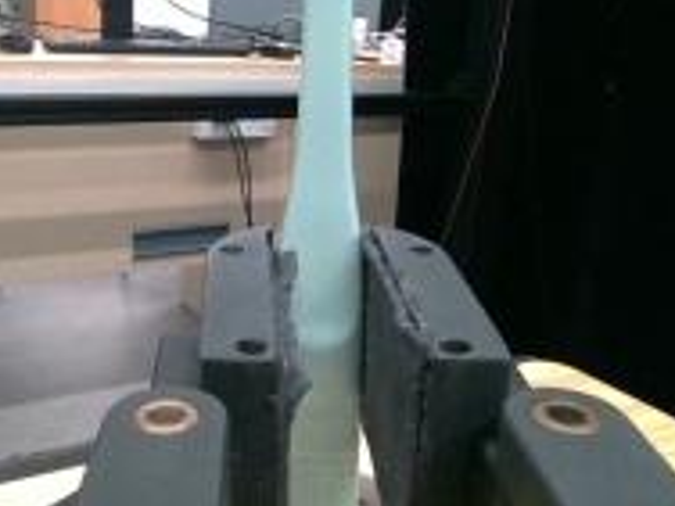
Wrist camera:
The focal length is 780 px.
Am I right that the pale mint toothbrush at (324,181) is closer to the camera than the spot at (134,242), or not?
Yes
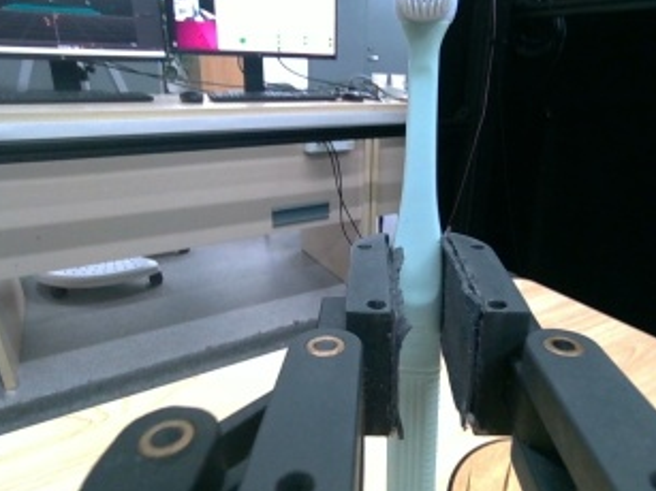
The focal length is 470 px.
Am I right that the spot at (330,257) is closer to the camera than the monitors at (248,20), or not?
No
